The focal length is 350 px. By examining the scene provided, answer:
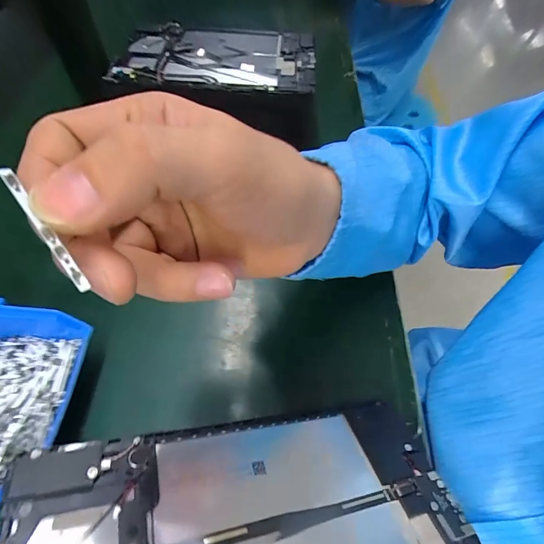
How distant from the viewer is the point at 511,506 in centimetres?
27.8

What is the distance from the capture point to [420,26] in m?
0.715

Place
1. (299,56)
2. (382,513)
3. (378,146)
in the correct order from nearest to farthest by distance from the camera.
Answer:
(382,513) → (378,146) → (299,56)

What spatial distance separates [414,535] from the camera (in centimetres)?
20.3

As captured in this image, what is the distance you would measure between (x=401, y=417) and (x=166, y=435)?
8.37 inches

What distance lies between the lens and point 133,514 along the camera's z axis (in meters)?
0.173

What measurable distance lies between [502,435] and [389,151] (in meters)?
0.245

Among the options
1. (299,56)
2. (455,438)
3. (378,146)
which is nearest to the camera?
(378,146)

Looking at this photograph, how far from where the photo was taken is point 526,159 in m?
0.255

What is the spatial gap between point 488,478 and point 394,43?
2.740 ft

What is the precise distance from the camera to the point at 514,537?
266 millimetres

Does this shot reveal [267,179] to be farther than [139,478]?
No

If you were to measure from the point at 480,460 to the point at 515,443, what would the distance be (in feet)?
0.111

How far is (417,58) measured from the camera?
30.07 inches

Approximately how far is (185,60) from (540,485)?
572 mm

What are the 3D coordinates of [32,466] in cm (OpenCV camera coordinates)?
(-11.8, 9.5, 17.4)

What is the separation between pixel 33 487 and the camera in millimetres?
168

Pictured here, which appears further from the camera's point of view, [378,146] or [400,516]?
[378,146]

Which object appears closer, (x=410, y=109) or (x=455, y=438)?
(x=455, y=438)

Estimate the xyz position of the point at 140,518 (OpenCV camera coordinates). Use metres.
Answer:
(-0.064, 0.120, 0.172)

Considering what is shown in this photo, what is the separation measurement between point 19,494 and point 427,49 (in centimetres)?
94.9

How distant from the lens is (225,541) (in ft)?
0.553

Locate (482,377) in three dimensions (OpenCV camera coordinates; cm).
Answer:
(17.4, 8.7, 29.2)
